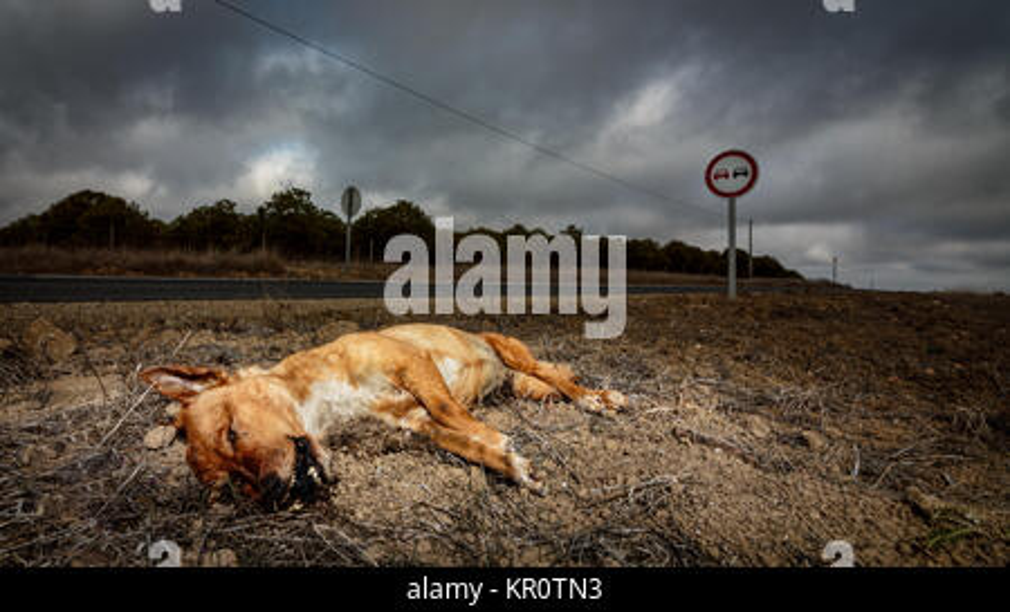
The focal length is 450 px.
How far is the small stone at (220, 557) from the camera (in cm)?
157.3
